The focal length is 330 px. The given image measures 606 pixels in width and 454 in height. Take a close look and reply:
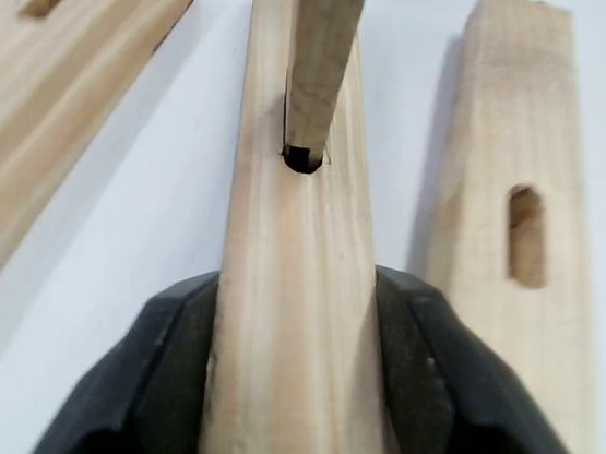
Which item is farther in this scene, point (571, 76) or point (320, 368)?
point (571, 76)

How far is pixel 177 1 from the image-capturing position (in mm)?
174

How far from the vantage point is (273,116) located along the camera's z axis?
0.107 meters

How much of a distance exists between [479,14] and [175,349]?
7.13 inches

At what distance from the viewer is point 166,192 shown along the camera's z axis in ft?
0.423

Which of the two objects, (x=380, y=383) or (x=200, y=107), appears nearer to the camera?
(x=380, y=383)

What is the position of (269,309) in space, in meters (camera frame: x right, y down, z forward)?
(-0.008, 0.021, 0.081)

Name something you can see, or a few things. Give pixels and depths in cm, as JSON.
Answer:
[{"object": "pale wooden leg", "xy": [295, 257], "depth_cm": 8.8}]

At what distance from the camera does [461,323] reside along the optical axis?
0.066 meters

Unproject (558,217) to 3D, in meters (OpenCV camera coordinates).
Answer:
(0.080, -0.003, 0.103)

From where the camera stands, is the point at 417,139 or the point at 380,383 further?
the point at 417,139

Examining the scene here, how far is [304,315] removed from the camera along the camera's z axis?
0.081 metres

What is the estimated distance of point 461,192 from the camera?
0.355 feet

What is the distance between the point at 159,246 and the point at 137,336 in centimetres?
6.0

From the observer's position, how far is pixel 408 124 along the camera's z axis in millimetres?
144

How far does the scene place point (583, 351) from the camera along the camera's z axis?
0.085 m

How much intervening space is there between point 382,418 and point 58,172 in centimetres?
14.2

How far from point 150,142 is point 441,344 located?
0.438ft
